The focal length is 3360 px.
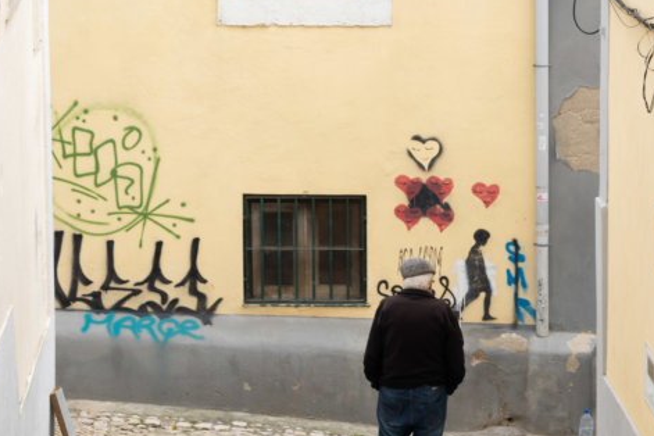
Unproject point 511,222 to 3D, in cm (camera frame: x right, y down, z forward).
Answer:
(163, 4, 2962)

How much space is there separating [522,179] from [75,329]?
13.7ft

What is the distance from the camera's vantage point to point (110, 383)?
98.1 feet

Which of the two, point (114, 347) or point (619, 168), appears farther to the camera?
point (114, 347)

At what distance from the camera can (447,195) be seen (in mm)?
29603

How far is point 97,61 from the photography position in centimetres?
2946

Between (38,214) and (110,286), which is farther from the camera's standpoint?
(110,286)

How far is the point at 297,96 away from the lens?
29.7 metres

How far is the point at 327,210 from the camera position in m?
29.9

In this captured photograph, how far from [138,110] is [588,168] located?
13.1 ft

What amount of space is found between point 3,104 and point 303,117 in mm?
10476

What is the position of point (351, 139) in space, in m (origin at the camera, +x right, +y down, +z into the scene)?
(0.22, -0.69, 29.67)

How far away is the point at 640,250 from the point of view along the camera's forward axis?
21133mm

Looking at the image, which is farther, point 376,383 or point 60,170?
point 60,170

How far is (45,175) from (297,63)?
5.51 metres

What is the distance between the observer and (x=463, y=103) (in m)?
29.5

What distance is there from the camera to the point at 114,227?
29735mm

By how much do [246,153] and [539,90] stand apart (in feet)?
8.73

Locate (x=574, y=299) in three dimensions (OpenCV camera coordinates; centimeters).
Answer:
(218, 72, 2964)

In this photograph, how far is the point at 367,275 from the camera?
2989cm

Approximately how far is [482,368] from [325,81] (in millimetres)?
2893
